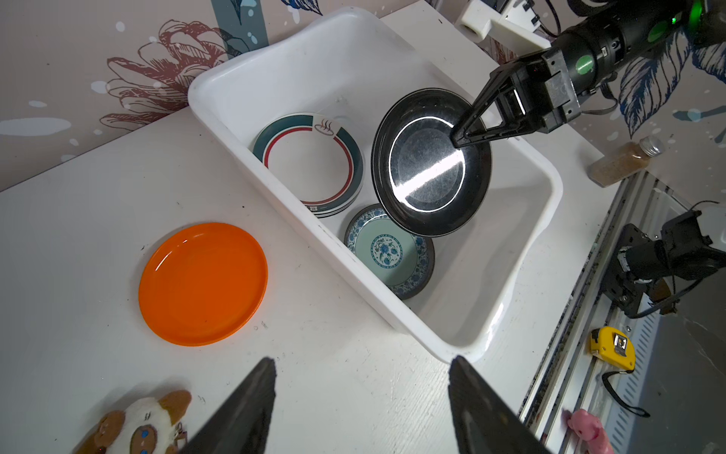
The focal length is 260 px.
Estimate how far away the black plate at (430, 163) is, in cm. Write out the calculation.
Physical size ≈ 15.1 cm
Edges: (397, 101), (462, 226)
Apparent size = √((462 - 397)² + (226 - 101)²) = 141 px
Distance from the camera = focal length · physical size / apparent size = 260 · 15.1 / 141 = 27.8 cm
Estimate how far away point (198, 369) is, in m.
0.317
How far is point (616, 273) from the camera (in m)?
0.502
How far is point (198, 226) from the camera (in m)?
0.361
